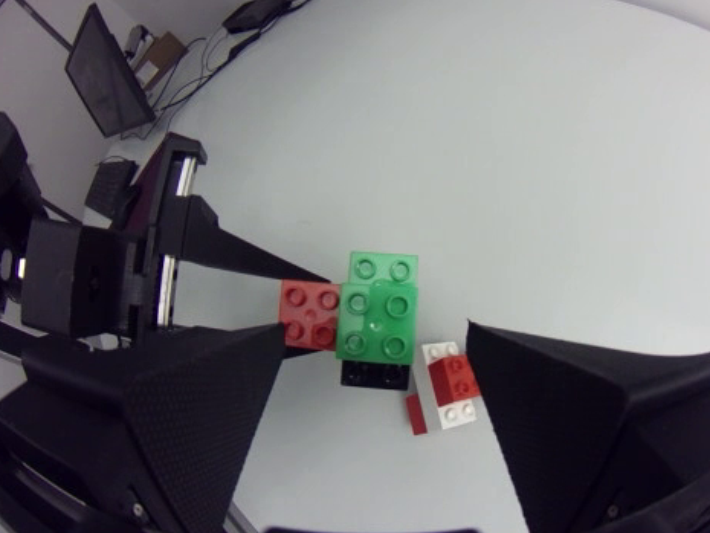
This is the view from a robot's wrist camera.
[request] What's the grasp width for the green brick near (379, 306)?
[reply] around 0.030m
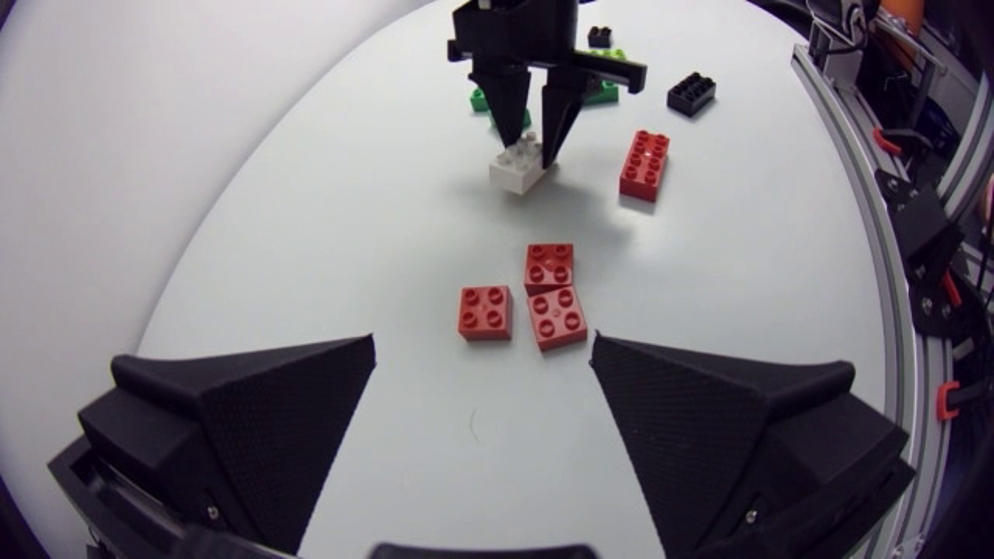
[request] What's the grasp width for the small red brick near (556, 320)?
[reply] around 0.030m
